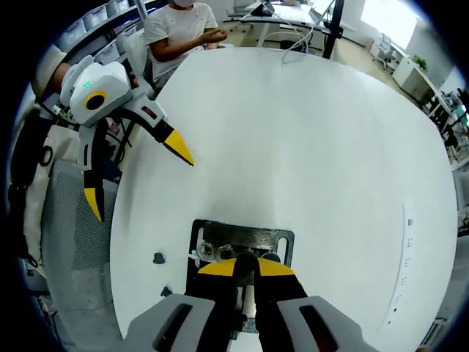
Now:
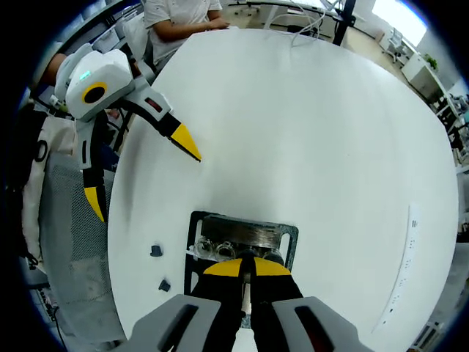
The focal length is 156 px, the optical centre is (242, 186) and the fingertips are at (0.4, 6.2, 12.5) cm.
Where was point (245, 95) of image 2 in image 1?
[239, 109]
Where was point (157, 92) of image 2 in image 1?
[153, 102]
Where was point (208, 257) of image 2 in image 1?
[209, 259]
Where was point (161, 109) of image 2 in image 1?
[156, 116]
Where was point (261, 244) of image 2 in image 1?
[259, 246]
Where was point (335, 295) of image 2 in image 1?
[336, 296]
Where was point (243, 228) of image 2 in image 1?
[242, 231]
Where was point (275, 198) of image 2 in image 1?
[271, 204]
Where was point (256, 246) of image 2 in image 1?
[254, 247]
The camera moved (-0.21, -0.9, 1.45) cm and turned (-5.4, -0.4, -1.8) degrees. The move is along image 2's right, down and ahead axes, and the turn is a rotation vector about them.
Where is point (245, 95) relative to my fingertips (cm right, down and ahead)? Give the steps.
Same point in image 1: (239, 109)
Lens distortion: too large to triangulate
Estimated depth ~ 22.7 cm
Right of the camera ~ 0.6 cm
Down from the camera ~ -15.0 cm
Offset = (right, down, depth) - fingertips = (0.6, -15.0, 22.7) - (0.4, 6.2, 12.5) = (0.2, -21.2, 10.2) cm
If I closed now, would that point be between the fingertips? no
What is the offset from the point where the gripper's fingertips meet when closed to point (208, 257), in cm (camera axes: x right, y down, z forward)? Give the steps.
Same point in image 1: (209, 259)
Lens distortion: small
Corrected for the turn = (209, 259) rotated by (5.4, 0.4, 1.8) degrees = (209, 241)
Disparity in y = 241 - 257 = -16 px
Pixels from centre = 241 - 186 = 55 px
Depth = (focal length * move down - pixels from centre * move ahead) / disparity = (156 * (-0.9) - 55 * 1.45) / (-16) = (-140.4 - 79.75) / (-16) = -220.15 / (-16) = 13.8 cm
Right of the camera ~ -3.3 cm
Down from the camera ~ 6.9 cm
Offset = (right, down, depth) - fingertips = (-3.3, 6.9, 13.8) - (0.4, 6.2, 12.5) = (-3.7, 0.7, 1.3) cm
If I closed now, would that point be between the fingertips? maybe
